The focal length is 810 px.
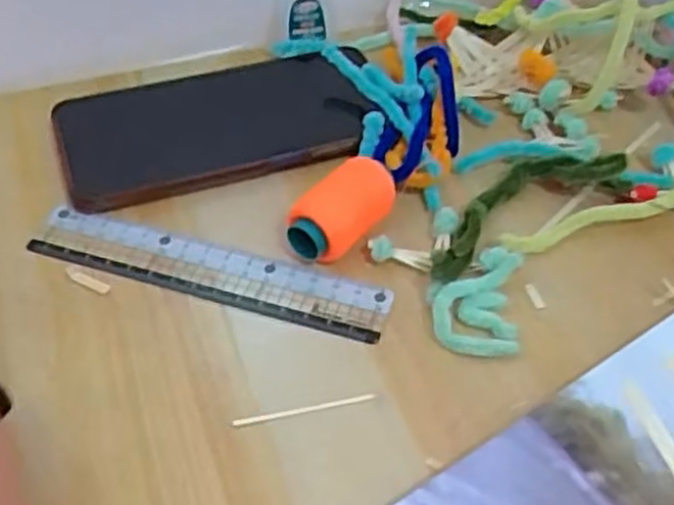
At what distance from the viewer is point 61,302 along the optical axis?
0.344 m

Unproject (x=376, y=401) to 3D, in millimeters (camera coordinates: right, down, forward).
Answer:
(15, 57, 309)

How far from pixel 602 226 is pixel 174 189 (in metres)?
0.199

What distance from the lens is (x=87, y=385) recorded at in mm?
315

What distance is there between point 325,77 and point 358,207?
0.127 meters

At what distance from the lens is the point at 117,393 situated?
313 millimetres

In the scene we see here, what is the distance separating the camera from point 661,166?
392 millimetres

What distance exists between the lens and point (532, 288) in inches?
13.61

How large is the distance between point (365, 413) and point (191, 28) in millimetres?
241

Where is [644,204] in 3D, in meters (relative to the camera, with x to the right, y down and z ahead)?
(0.142, -0.022, 0.368)

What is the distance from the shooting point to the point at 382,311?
337 mm

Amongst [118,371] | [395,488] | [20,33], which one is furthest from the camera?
[20,33]

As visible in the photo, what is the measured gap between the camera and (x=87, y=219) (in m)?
0.369

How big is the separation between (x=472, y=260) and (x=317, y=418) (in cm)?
9.8

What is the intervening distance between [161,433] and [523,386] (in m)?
0.138

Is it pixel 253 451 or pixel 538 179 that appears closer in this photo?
pixel 253 451

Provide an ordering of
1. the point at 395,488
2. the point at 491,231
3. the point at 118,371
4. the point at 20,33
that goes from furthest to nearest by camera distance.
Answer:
the point at 20,33 > the point at 491,231 > the point at 118,371 > the point at 395,488

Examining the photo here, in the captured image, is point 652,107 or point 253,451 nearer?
point 253,451

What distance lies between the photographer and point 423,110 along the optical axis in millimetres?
401

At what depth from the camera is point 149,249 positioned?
35.7cm

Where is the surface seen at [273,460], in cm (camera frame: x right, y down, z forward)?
(-2.3, 7.5, 29.4)

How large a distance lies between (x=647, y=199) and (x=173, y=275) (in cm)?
21.8
